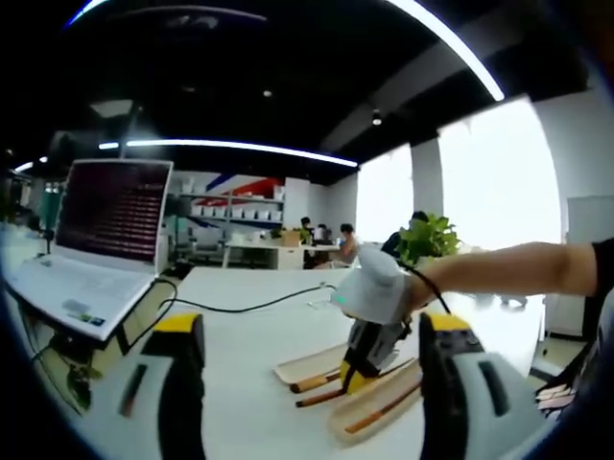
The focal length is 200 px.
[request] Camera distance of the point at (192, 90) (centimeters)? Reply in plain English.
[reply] The point at (192, 90) is at a depth of 201 cm.
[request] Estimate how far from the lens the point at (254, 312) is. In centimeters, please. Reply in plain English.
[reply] The range from the camera to the point at (254, 312) is 50 cm.
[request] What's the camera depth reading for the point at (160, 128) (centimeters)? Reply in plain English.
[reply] From where the picture was taken, the point at (160, 128) is about 272 cm away.
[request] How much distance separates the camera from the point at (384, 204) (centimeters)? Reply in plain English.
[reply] The picture puts the point at (384, 204) at a depth of 367 cm.
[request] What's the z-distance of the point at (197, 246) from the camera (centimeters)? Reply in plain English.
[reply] The z-distance from the camera to the point at (197, 246) is 344 cm.
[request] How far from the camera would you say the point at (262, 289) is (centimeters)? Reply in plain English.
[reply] The point at (262, 289) is at a depth of 72 cm.
